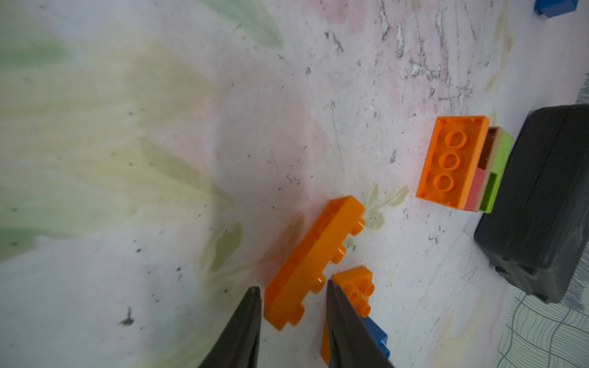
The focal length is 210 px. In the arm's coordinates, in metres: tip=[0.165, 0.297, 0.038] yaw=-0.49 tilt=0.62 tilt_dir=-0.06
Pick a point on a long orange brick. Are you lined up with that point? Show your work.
Long orange brick: at (314, 254)
Going straight down, the gripper lands at: (292, 297)
Error right in the image ≈ 0.011 m
Error up in the image ≈ 0.018 m
Image right, in the arm's axes = (cos(yaw), sin(yaw)) = (cos(-0.49), sin(-0.49)) = (0.882, -0.471)
Image up, in the arm's axes = (-sin(yaw), cos(yaw)) = (0.471, 0.882)
Move = error right × image right + error up × image up = 0.011 × (0.882, -0.471) + 0.018 × (0.471, 0.882) = (0.018, 0.011) m
Target = tip + move = (0.165, 0.297) + (0.018, 0.011) = (0.183, 0.308) m
Distance to move = √(0.018² + 0.011²) = 0.021 m
Lined up (within 0.02 m)? 0.021 ≥ 0.02, so no
